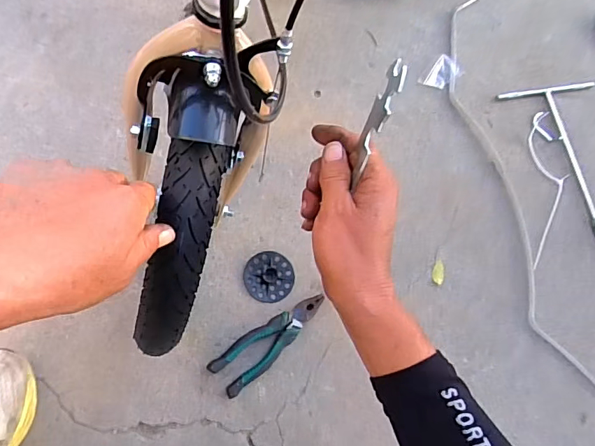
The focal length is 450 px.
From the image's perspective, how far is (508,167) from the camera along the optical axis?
78.4cm

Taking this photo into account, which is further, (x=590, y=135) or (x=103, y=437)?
(x=590, y=135)

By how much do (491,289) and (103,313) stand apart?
1.909 ft

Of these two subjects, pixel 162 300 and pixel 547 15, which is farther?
pixel 547 15

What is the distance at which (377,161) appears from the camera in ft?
1.146

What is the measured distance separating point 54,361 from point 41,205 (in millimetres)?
449

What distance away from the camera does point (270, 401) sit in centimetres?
62.4

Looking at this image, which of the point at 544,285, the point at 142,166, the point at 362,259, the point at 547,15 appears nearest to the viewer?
the point at 362,259

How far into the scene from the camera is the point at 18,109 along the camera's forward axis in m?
0.668

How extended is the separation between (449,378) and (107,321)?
46.9 cm

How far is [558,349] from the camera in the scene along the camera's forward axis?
0.728 meters

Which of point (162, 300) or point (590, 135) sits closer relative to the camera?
point (162, 300)

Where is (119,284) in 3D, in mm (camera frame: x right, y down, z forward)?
(-106, 37, 258)

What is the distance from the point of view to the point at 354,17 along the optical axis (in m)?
0.814

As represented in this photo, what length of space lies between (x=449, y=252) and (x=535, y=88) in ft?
1.057

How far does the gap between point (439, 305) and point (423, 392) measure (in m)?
0.414

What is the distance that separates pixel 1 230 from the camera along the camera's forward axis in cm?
20.9

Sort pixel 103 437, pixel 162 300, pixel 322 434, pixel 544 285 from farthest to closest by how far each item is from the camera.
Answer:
pixel 544 285 > pixel 322 434 > pixel 103 437 > pixel 162 300

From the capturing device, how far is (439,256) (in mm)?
731

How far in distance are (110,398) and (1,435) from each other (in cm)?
13.4

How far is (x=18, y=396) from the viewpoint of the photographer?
527 mm

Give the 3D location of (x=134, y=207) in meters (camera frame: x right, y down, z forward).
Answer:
(-0.100, -0.009, 0.268)

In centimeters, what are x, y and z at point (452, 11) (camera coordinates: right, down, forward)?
(26.3, -36.3, 84.9)
